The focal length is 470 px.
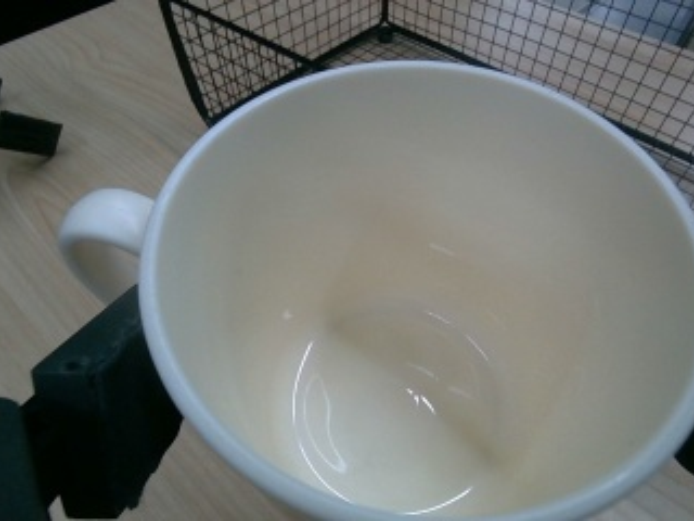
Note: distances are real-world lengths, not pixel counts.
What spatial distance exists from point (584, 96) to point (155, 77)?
352mm

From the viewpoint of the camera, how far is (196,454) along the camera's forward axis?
0.214 meters

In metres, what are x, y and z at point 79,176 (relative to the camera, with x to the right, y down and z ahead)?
(-0.184, -0.058, 0.330)

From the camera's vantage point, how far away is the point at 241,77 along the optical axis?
1.286 feet

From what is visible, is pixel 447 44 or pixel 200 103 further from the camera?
pixel 447 44

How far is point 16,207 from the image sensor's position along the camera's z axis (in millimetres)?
316

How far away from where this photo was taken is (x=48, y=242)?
29.6 cm

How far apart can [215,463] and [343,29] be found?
386 millimetres

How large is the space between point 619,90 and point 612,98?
17 millimetres

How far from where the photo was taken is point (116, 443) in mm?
64

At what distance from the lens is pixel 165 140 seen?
1.147 feet

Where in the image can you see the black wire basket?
(560, 53)

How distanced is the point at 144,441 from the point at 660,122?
40.0cm

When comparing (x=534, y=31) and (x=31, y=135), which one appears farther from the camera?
(x=534, y=31)

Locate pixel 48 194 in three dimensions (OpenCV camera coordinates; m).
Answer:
(-0.200, -0.044, 0.322)

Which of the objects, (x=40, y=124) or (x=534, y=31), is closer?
(x=40, y=124)

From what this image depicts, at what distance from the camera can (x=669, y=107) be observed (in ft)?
1.156

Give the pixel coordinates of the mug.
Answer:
[428,285]

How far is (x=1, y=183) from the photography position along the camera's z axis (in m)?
0.330
